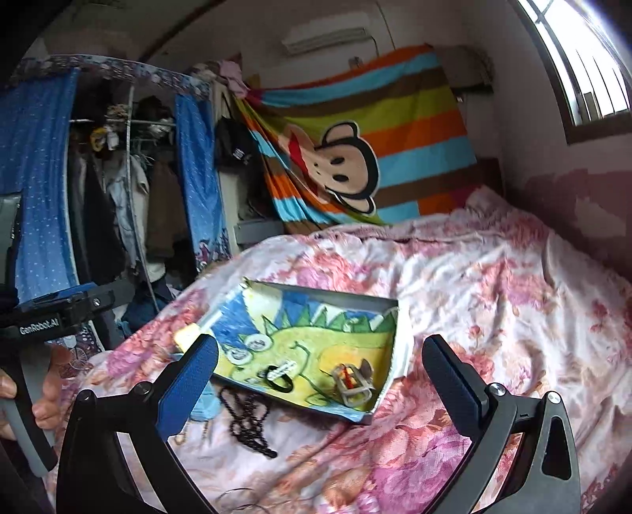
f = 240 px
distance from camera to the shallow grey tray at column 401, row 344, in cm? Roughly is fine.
approximately 35 centimetres
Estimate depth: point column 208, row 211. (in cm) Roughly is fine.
approximately 121 centimetres
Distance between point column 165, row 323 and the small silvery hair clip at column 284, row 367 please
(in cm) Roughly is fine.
approximately 36 centimetres
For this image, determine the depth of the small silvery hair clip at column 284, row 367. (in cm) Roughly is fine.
approximately 34 centimetres
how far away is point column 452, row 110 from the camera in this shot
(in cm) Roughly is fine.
approximately 125 centimetres
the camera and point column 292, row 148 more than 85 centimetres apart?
yes
